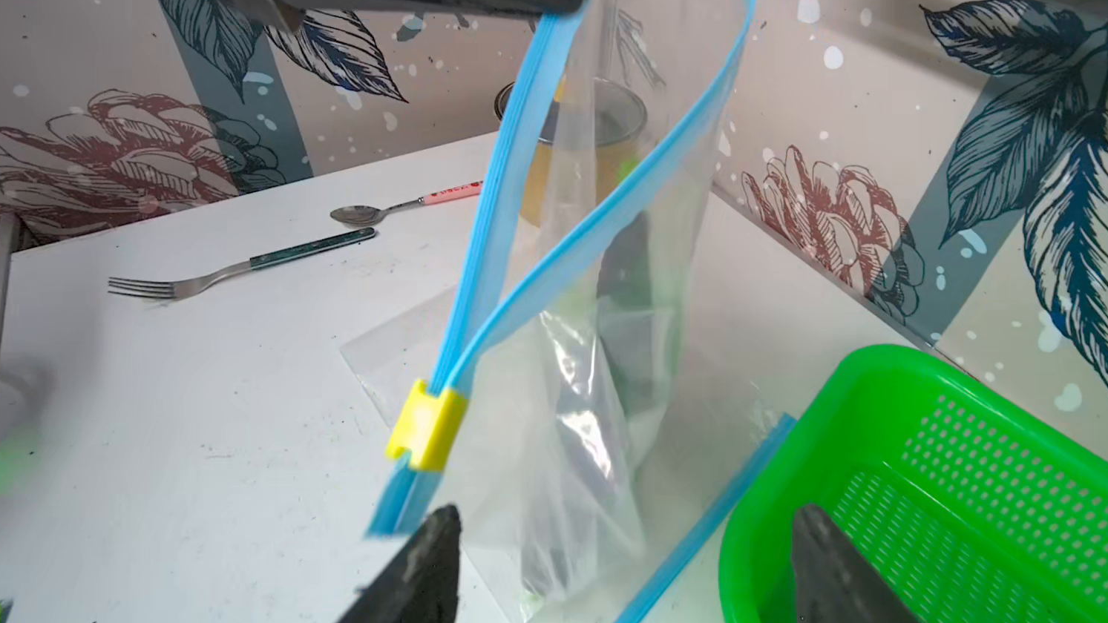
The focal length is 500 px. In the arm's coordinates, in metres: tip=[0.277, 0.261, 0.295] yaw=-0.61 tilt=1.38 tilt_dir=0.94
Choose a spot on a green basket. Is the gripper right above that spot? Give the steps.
Green basket: at (1049, 567)
Going straight down, the gripper lands: below the image
Gap right in the image ~ 0.339 m
Gap up in the image ~ 0.112 m
Image right, in the arm's axes = (cos(yaw), sin(yaw)) = (cos(-0.61), sin(-0.61)) = (0.820, -0.573)
Image up, in the arm's axes = (-sin(yaw), cos(yaw)) = (0.573, 0.820)
Move = gap right * image right + gap up * image up = 0.339 * (0.820, -0.573) + 0.112 * (0.573, 0.820) = (0.342, -0.102) m
Goal = tip + move = (0.277, 0.261) + (0.342, -0.102) = (0.619, 0.159) m
Length of the move = sqrt(0.342**2 + (-0.102)**2) = 0.357 m
Lined up (within 0.02 m)? 0.357 >= 0.02, so no
